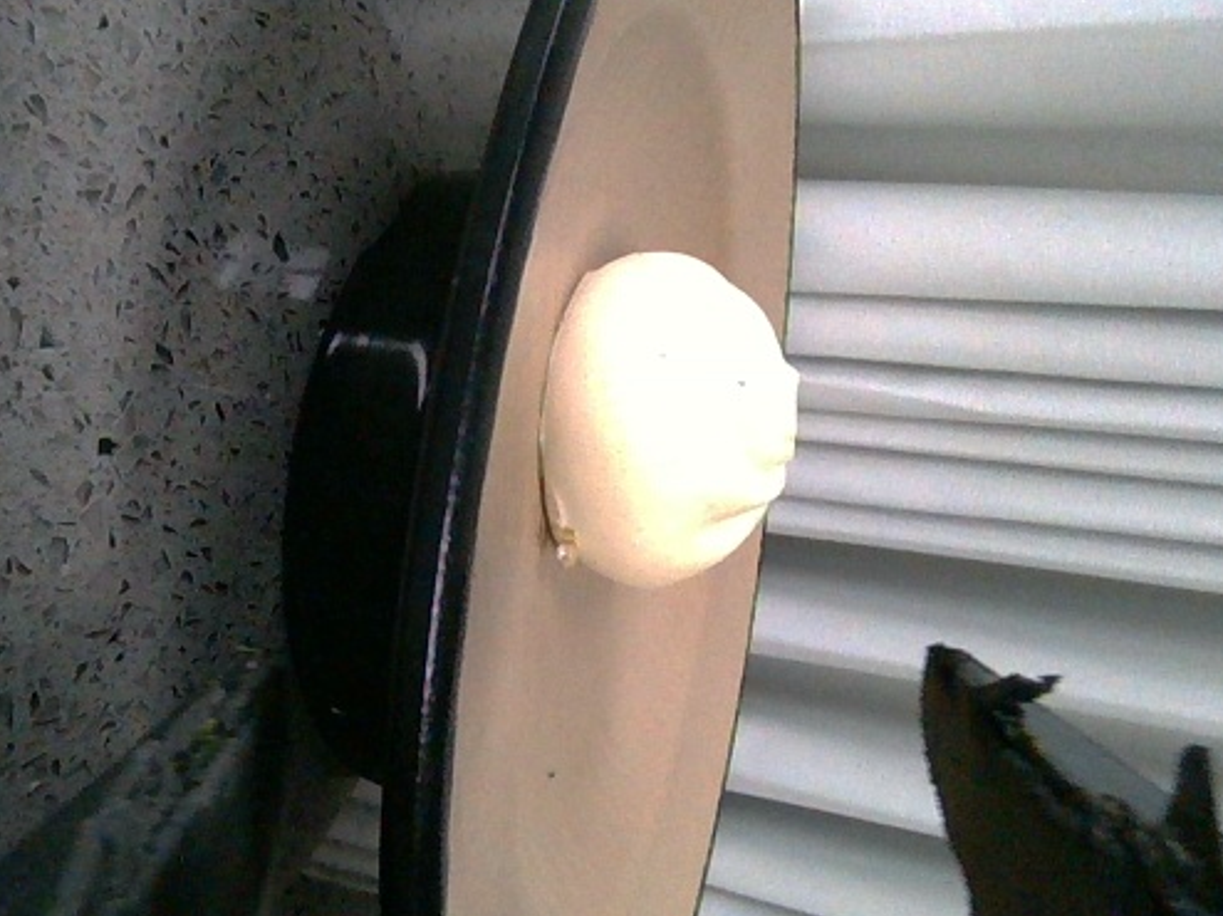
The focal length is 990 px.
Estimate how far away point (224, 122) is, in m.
0.114
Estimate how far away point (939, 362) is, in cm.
54.2
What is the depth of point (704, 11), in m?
0.168
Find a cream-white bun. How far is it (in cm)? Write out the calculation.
Pixel: (669, 414)
Edges: (668, 253), (668, 583)
Span in pixels = 583 − 253 = 330 px
True span ≈ 5.3 cm
Depth = focal length × true span ÷ span in pixels = 990 × 5.3 ÷ 330 = 15.9 cm
